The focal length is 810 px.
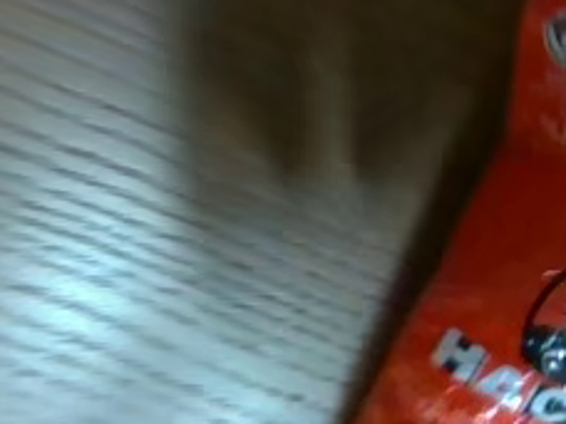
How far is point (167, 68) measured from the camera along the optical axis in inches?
4.87

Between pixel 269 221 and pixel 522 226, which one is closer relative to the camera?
pixel 522 226

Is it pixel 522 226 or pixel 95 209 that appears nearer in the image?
pixel 522 226

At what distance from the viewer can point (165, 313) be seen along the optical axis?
0.444 ft

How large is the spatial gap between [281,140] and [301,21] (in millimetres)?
18

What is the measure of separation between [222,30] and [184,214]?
0.097 feet

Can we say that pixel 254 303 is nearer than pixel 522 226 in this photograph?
No

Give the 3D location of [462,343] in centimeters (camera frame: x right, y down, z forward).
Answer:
(2.4, 1.8, 10.9)

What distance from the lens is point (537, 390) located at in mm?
106

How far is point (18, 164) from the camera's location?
0.420 ft

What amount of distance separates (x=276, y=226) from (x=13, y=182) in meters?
0.043

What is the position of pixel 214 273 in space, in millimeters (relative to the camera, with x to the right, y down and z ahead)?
(-11, 10, 133)

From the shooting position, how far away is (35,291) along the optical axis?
0.134m

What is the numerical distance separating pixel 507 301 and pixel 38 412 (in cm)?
8.4

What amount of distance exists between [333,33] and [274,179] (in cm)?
2.5

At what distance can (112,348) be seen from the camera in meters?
0.137

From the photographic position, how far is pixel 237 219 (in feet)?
0.428

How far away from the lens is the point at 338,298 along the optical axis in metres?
0.135

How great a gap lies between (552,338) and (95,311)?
7.3 centimetres

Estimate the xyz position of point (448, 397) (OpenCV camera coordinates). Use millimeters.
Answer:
(23, 25, 110)

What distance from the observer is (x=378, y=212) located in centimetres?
13.0
